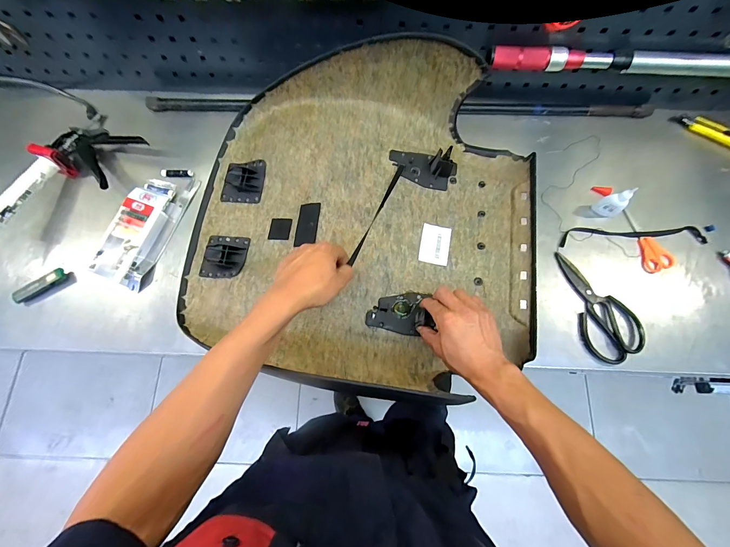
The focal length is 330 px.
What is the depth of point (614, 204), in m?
0.569
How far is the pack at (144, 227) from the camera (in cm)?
59.2
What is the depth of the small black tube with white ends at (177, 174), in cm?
63.1
